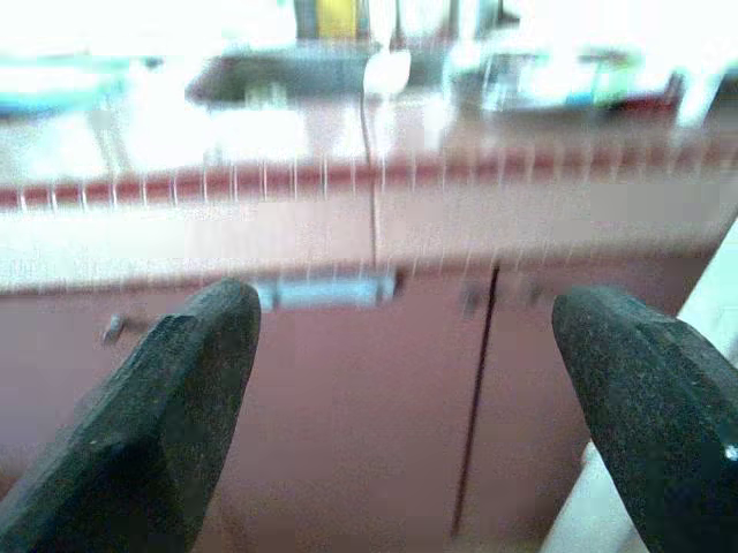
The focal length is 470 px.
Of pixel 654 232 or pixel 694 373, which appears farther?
pixel 654 232

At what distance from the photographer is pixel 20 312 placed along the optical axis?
1.245ft

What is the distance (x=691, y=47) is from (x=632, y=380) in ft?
1.172

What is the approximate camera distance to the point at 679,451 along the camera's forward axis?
0.210 feet

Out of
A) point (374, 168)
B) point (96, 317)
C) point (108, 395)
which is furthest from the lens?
point (96, 317)

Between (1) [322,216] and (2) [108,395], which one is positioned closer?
(2) [108,395]

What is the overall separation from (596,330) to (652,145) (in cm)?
29.7

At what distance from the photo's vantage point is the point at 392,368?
0.467 meters

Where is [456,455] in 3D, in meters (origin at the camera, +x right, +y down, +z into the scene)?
(0.109, 0.236, 0.591)

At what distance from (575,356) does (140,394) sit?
0.256 ft

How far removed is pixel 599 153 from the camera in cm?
31.8

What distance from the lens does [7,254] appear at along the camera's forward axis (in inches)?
12.94

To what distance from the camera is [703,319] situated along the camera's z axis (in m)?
0.362

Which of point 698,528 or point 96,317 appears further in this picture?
point 96,317

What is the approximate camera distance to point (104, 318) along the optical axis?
38.8 cm

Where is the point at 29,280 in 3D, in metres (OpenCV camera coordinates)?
(-0.253, 0.008, 0.345)

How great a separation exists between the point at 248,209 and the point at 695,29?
33.0 centimetres

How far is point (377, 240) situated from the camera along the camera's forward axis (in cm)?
34.5

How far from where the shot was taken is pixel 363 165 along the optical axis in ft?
1.040

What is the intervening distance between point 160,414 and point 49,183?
32.1cm

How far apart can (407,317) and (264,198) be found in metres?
0.176

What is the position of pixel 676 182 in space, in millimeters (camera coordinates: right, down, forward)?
(218, -62, 331)

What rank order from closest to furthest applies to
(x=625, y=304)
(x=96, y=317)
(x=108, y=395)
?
(x=108, y=395), (x=625, y=304), (x=96, y=317)
